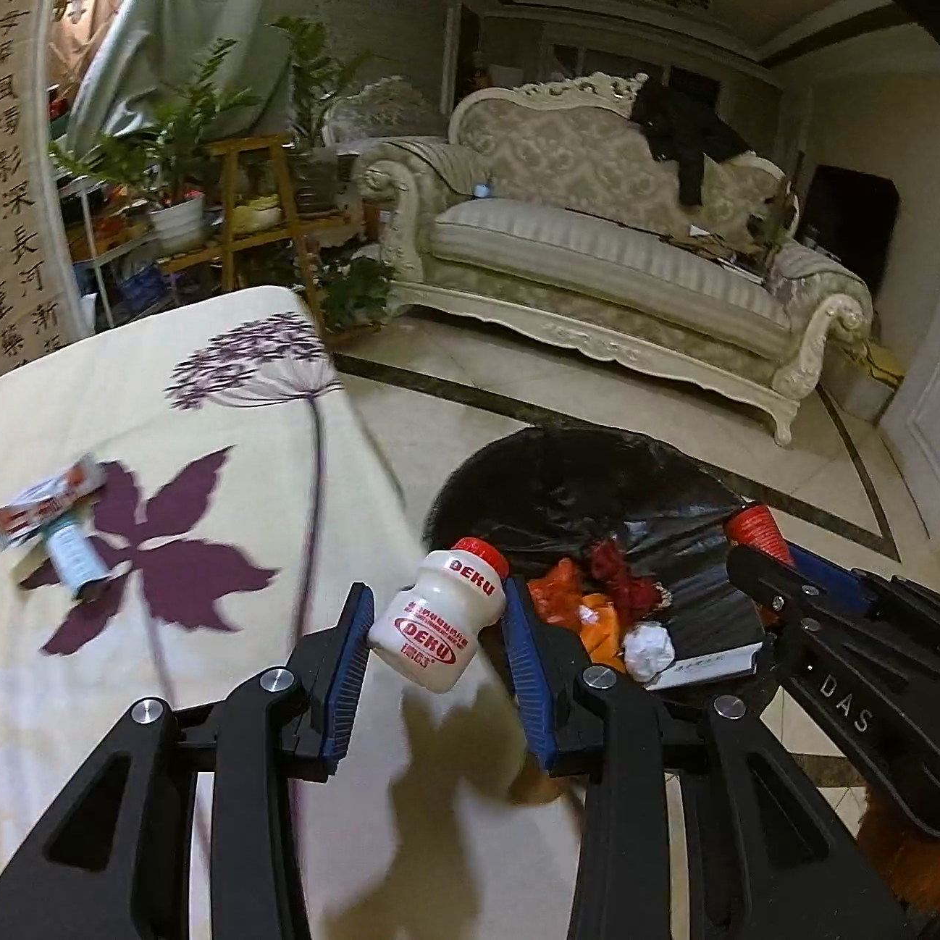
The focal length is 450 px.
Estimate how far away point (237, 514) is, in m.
0.178
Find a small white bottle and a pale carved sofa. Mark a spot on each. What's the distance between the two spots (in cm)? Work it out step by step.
Small white bottle: pixel (437, 620), depth ~ 10.1 cm
Pale carved sofa: pixel (612, 252), depth ~ 116.0 cm
Gap across the image ~ 92.7 cm
Depth gap = 116.0 - 10.1 = 105.9 cm
Distance = sqrt(gap across the image**2 + depth gap**2) = sqrt(92.7**2 + 105.9**2) = 140.7 cm
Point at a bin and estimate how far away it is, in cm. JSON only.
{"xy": [576, 484], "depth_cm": 38.3}
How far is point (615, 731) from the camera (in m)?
0.060
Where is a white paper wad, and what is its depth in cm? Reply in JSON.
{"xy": [647, 648], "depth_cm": 27.6}
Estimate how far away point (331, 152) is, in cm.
97.6
